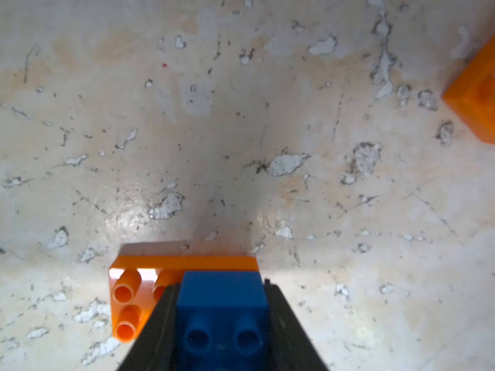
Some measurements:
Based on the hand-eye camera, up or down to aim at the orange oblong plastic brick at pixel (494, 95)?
Camera frame says up.
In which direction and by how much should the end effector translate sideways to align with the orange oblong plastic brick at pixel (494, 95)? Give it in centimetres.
Roughly 10.8 cm to the right.
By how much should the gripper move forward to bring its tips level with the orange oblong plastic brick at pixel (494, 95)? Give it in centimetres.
3.2 cm in the pointing direction.
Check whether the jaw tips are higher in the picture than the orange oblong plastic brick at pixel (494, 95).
No.
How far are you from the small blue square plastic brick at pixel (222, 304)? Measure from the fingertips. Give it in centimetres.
Around 2.1 cm, I'd say.
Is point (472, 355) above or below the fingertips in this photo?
Point (472, 355) appears below the fingertips in the photo.
